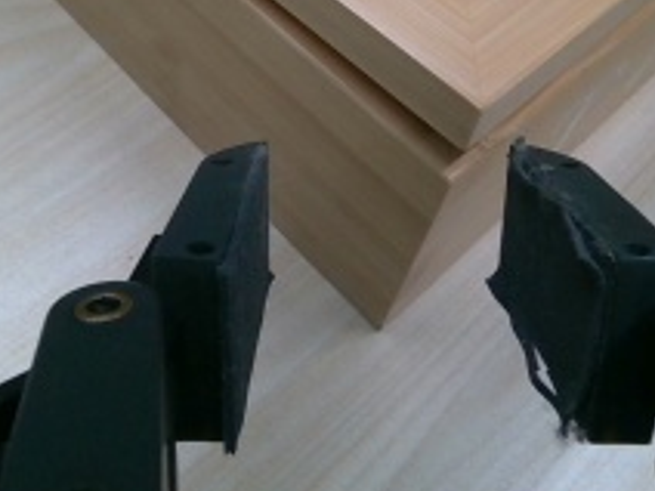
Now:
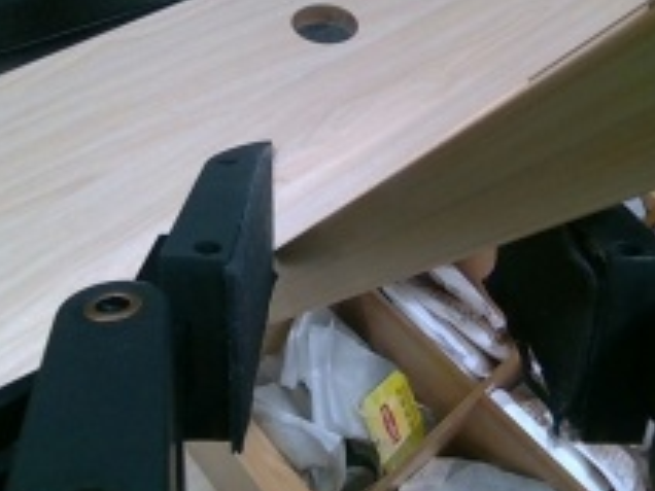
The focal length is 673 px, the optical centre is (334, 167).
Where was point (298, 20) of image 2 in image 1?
out of view
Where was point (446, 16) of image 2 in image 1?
out of view
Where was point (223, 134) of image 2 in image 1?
out of view
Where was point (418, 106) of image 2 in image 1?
out of view
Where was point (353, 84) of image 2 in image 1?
out of view
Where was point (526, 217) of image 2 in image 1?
on the gripper
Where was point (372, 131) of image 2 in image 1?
out of view
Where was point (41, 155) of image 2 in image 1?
out of view
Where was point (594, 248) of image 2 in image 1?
on the gripper
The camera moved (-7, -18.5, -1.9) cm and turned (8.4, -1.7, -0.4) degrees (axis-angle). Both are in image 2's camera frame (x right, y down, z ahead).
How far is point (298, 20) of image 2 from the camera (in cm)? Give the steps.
Match in image 1: out of view, so can't triangulate
Estimated depth ≈ 51.5 cm
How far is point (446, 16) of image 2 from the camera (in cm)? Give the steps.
Match in image 1: out of view, so can't triangulate
Estimated depth ≈ 52.0 cm
